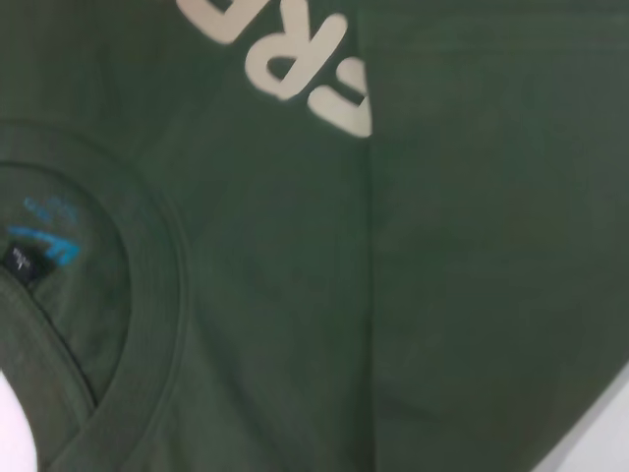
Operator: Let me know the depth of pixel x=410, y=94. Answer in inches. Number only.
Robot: 11.1
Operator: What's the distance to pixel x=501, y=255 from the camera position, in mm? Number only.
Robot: 262
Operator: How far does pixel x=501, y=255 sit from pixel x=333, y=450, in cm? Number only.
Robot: 11.0
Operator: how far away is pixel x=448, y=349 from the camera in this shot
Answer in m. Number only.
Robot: 0.253
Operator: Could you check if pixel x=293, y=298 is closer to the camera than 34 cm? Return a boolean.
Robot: True
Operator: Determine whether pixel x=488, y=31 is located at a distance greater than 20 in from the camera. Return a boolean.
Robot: False
